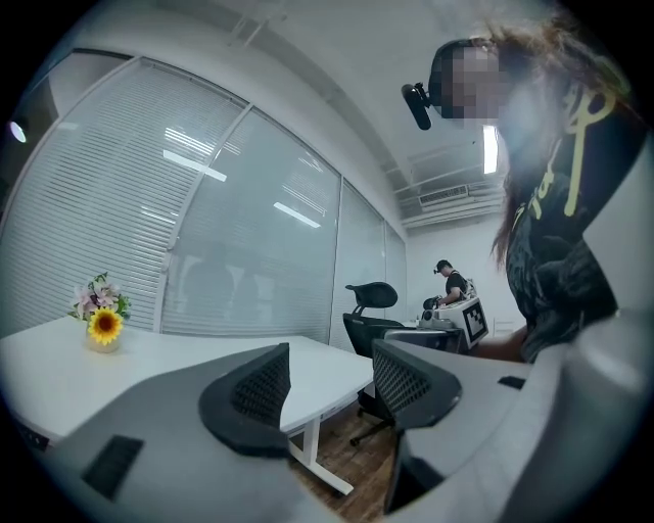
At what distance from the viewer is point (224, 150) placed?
70.4 centimetres

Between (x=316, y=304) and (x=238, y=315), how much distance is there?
0.559m

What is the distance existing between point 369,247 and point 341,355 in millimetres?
1405

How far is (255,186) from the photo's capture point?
2.822ft

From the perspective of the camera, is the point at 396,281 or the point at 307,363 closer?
the point at 307,363

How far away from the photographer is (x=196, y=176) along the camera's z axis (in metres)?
0.596

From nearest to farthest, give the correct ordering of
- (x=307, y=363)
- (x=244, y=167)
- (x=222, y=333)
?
(x=307, y=363) → (x=222, y=333) → (x=244, y=167)

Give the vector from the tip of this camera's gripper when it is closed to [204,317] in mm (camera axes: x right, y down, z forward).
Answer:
(-584, 206, 483)

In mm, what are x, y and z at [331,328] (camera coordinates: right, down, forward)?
(34, 538, 1193)

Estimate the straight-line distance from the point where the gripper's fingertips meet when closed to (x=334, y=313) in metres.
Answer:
1.193

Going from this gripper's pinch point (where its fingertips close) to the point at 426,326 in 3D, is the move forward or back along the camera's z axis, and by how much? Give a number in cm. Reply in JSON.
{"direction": "forward", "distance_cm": 13.4}

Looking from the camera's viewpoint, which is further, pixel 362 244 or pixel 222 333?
pixel 362 244

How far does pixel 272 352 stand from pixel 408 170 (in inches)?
130.66

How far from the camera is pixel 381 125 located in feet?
5.703

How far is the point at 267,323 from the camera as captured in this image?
83.0cm

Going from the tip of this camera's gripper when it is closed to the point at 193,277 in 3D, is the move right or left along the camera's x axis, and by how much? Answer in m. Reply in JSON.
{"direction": "left", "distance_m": 0.625}

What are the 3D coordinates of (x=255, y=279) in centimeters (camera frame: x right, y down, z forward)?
(-40.0, 9.6, 81.7)

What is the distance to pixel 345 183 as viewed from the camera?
1.631 metres

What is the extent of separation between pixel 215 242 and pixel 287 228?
469 mm

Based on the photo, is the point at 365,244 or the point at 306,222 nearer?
the point at 306,222

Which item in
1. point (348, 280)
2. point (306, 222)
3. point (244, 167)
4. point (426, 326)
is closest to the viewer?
point (426, 326)

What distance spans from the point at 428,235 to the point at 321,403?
357.6 centimetres

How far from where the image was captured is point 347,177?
5.364 feet

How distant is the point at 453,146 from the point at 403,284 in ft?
8.505

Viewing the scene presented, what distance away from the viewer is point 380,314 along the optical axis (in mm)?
1883

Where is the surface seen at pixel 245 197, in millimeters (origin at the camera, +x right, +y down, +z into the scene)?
(-481, -381, 809)

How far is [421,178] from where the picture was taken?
2558 millimetres
